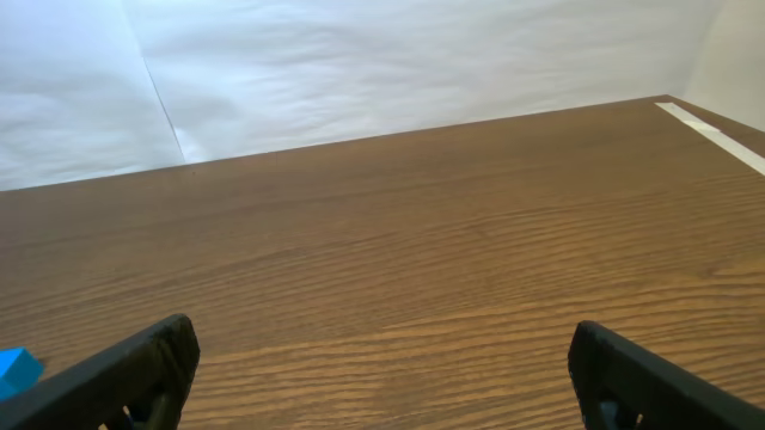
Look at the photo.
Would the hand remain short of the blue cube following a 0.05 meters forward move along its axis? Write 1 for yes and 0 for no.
1
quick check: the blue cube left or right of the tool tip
left
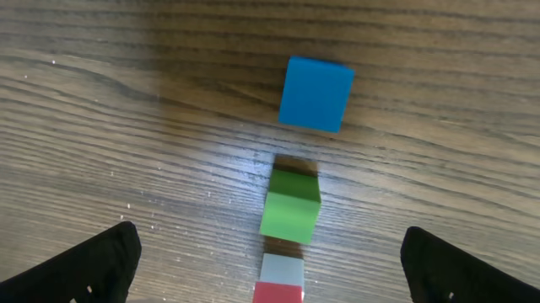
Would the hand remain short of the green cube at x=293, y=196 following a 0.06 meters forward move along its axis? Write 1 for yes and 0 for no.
0
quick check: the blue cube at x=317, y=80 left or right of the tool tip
right
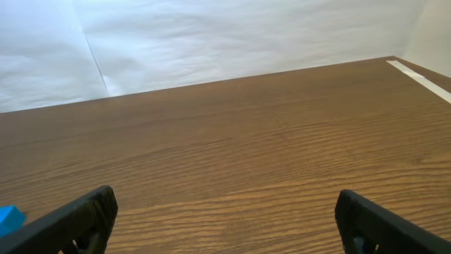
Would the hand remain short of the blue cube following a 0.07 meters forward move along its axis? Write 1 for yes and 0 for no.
1
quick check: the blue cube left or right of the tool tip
left
